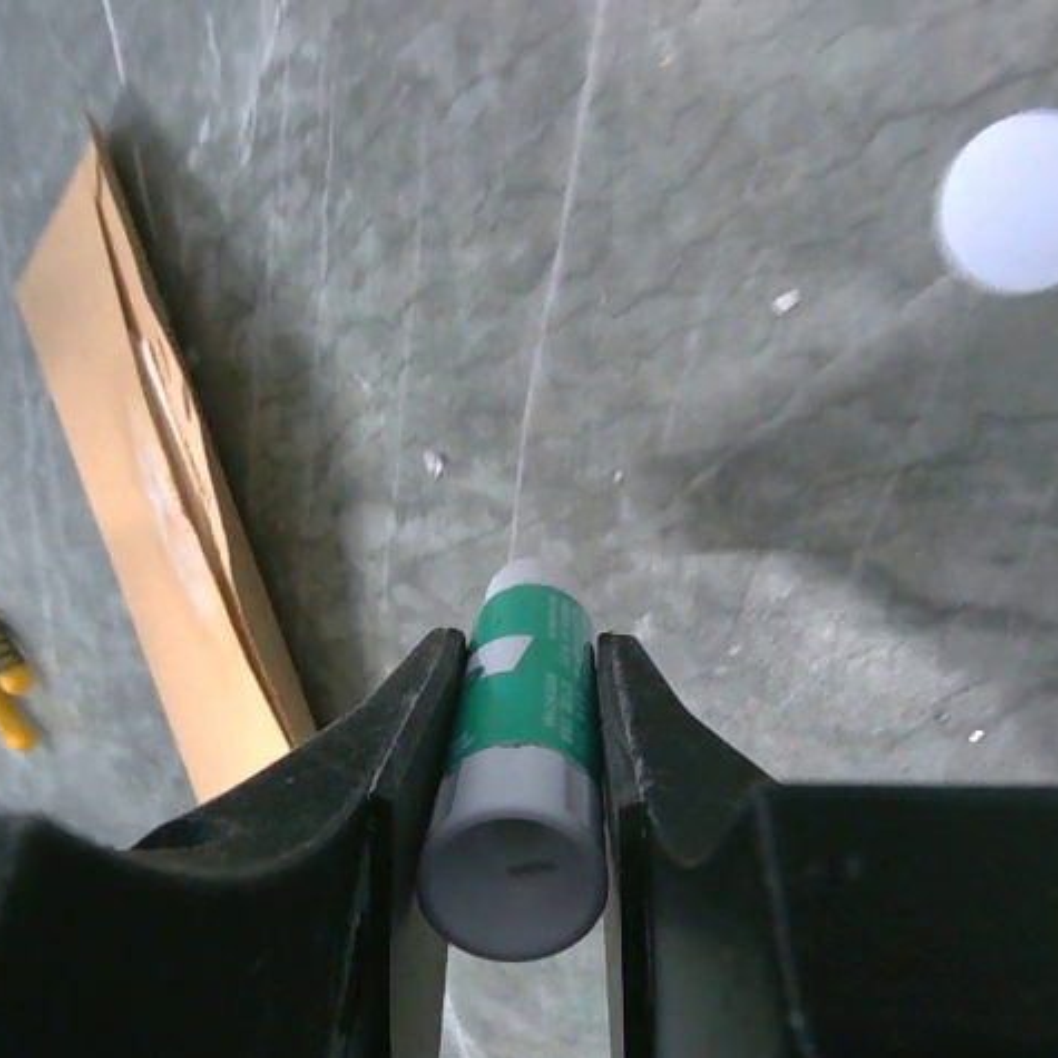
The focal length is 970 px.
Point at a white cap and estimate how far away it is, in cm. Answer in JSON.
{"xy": [1052, 201], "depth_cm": 10.5}
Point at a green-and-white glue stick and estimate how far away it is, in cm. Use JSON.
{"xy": [517, 747], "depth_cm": 10.8}
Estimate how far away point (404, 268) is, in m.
0.213
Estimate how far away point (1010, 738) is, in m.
0.145
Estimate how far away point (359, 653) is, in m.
0.264
